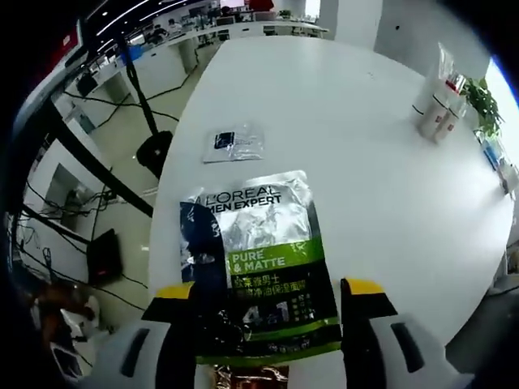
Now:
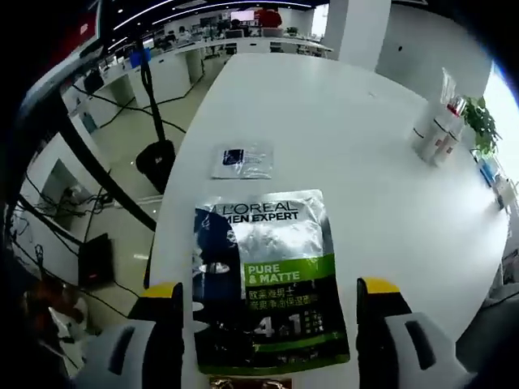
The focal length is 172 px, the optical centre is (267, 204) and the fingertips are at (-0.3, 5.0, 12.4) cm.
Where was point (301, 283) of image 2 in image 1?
[287, 269]
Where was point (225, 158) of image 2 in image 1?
[216, 142]
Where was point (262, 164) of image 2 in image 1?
[253, 145]
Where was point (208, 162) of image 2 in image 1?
[201, 147]
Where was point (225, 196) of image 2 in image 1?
[208, 185]
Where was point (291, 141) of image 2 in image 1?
[280, 121]
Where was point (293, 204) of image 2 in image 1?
[276, 188]
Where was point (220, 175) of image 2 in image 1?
[211, 159]
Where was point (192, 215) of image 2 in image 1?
[178, 208]
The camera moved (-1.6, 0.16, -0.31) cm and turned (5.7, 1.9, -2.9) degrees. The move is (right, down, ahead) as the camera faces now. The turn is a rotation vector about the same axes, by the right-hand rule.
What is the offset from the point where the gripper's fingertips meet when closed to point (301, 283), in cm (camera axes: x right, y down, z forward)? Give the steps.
In image 1: (287, 269)
Lens distortion: too large to triangulate
Depth ~ 10.8 cm
Right of the camera ~ 2.4 cm
Down from the camera ~ 5.4 cm
From the fingertips = (right, down, depth) - fingertips = (2.4, 5.4, 10.8) - (-0.3, 5.0, 12.4) = (2.7, 0.4, -1.6) cm
Between the fingers? maybe
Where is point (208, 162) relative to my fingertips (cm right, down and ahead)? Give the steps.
In image 1: (201, 147)
Lens distortion: too large to triangulate
Depth ~ 16.6 cm
Right of the camera ~ -6.0 cm
Down from the camera ~ -4.4 cm
From the fingertips = (right, down, depth) - fingertips = (-6.0, -4.4, 16.6) - (-0.3, 5.0, 12.4) = (-5.7, -9.4, 4.2) cm
Between the fingers? no
